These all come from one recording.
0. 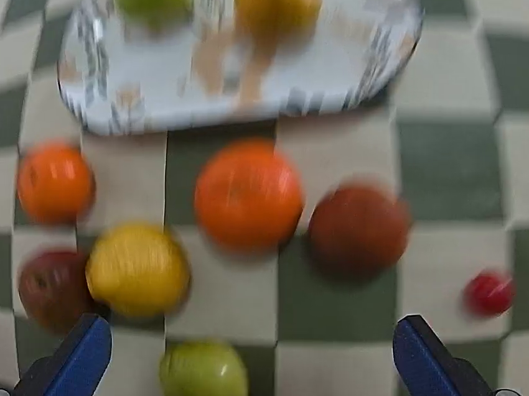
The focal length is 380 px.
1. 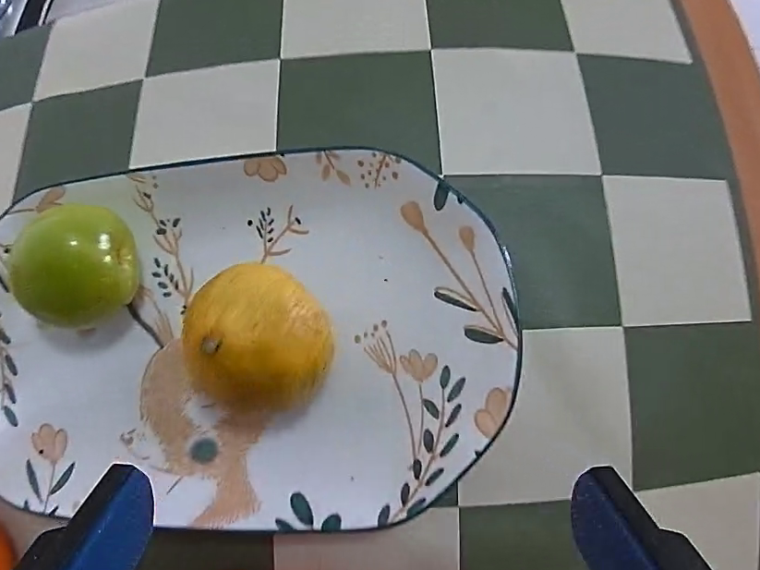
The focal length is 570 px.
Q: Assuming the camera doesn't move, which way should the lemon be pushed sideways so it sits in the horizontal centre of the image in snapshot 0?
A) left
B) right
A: B)
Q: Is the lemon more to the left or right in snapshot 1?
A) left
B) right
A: A)
